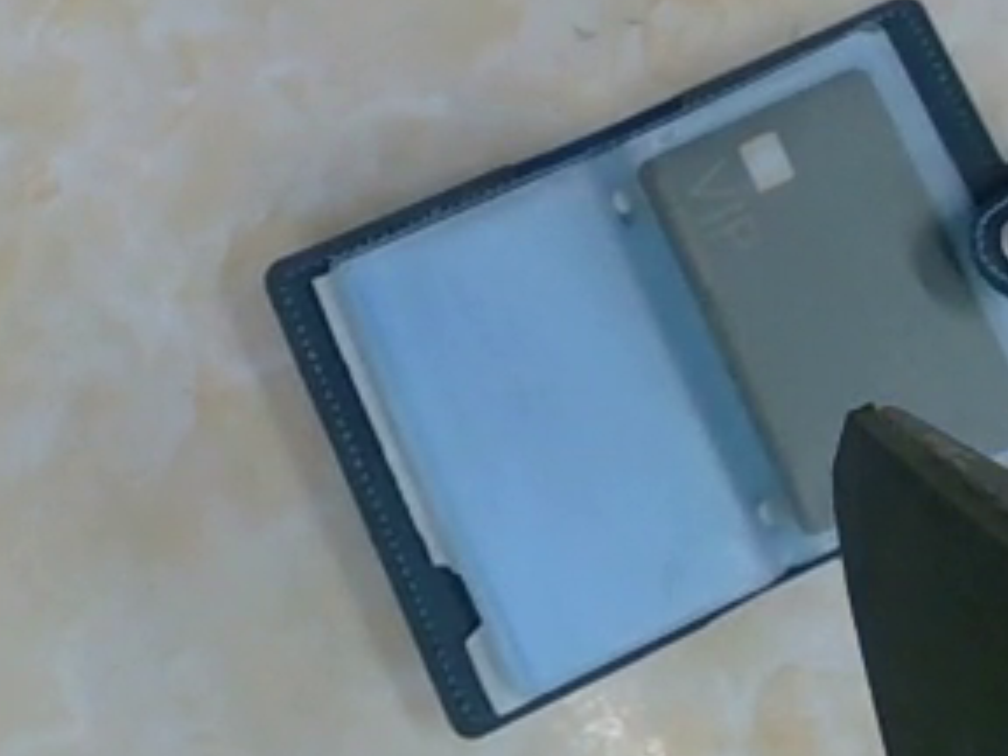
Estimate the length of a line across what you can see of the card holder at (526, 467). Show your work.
Physical size ≈ 10.1 cm
Opposite edges: (624, 120), (815, 564)
Size in pixels = √((815 - 624)² + (564 - 120)²) = 483 px
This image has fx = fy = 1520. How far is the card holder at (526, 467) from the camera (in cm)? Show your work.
Depth = focal length · physical size / size in pixels = 1520 · 10.1 / 483 = 31.8 cm
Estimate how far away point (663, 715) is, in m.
0.32
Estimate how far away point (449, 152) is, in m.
0.33
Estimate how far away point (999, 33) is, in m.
0.33
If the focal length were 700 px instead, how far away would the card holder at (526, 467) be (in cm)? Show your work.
Depth = focal length · physical size / size in pixels = 700 · 10.1 / 483 = 14.6 cm
